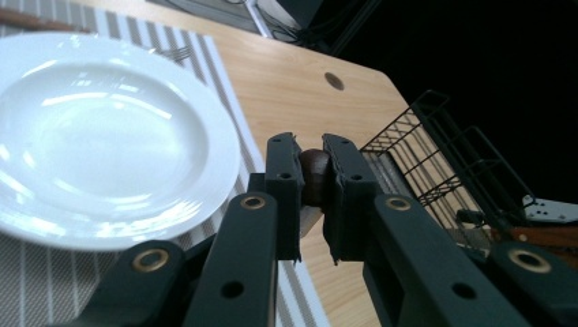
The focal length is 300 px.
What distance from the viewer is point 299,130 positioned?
42.7 cm

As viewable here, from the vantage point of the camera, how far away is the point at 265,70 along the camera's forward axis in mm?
472

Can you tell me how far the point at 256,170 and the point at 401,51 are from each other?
145.4 cm

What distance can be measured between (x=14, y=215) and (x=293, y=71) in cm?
43.4

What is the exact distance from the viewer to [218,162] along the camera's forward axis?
0.276 meters

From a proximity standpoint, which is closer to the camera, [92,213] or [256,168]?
[92,213]

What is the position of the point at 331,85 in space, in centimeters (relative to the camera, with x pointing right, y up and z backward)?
(8.2, 15.1, -56.9)

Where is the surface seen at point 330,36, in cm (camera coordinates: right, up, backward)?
(26.9, 83.0, -191.7)

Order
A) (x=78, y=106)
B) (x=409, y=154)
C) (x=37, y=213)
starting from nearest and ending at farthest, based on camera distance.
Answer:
(x=37, y=213)
(x=78, y=106)
(x=409, y=154)

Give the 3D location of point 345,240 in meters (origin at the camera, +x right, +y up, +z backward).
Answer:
(0.017, -0.023, -0.087)

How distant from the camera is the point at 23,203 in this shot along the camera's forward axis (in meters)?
0.181

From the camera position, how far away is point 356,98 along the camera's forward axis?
589 millimetres

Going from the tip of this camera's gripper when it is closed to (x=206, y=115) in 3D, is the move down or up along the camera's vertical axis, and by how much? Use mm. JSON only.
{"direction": "up", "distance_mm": 57}

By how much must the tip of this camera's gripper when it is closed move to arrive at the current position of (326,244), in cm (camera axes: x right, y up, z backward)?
(3.2, -8.2, -21.6)

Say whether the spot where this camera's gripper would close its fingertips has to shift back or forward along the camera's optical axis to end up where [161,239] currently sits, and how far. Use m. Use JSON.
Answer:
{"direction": "forward", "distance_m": 0.090}

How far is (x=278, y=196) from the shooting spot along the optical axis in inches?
3.28

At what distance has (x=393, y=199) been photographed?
0.253ft

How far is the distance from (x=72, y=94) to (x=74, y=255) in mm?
141

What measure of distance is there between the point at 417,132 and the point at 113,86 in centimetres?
58.2

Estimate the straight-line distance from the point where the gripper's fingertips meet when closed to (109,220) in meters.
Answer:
0.165

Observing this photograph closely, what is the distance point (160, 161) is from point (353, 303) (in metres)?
0.237

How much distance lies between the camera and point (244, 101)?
15.74 inches

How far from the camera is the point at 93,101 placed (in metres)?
0.266

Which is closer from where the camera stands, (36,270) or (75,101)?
(36,270)

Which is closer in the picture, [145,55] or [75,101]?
[75,101]

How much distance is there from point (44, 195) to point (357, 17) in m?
1.699

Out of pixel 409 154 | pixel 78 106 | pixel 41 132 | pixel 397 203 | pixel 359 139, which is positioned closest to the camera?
pixel 397 203
